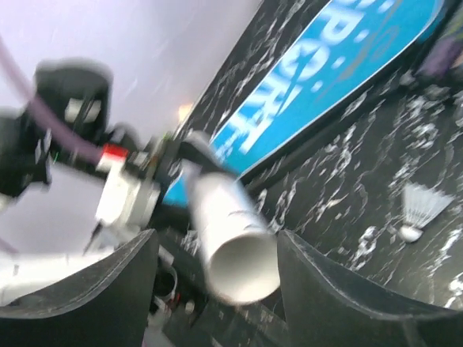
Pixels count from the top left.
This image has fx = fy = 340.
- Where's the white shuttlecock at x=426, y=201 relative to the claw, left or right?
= right
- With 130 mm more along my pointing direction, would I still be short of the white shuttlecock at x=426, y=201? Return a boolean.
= True
